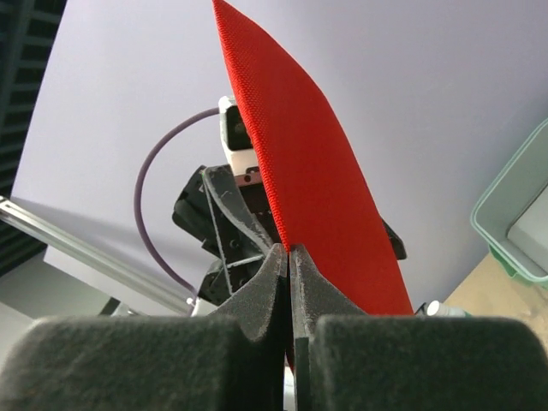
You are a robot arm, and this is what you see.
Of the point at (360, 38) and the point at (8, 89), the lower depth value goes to the point at (360, 38).
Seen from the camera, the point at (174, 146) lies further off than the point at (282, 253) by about 62.1 centimeters.
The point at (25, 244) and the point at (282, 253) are 422.1 centimeters apart.
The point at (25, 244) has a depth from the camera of 361.4 centimeters.
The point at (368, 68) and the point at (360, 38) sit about 5.1 centimeters from each other.
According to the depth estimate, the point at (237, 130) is 31.6 centimeters from the camera.
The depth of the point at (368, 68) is 64.9 centimeters.
